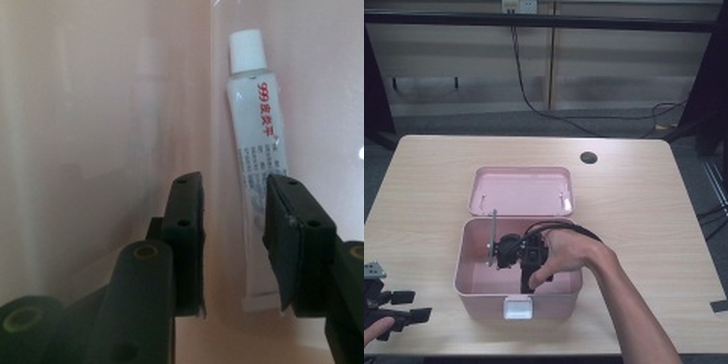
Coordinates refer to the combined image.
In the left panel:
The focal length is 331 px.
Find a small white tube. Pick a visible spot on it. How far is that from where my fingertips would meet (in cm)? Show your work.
Where the fingertips would meet: pixel (231, 201), depth ≈ 11.2 cm
Small white tube: pixel (257, 159), depth ≈ 14.4 cm
Ahead = object depth - fingertip depth = 14.4 - 11.2 = 3.2 cm
Right of the fingertips ≈ 1.3 cm
Down from the fingertips ≈ -1.6 cm
Straight-line distance = √(ahead² + right² + down²) = √(3.2² + 1.3² + (-1.6)²) = 3.8 cm
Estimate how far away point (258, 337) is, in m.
0.182
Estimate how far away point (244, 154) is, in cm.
14.4
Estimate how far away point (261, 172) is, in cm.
14.5
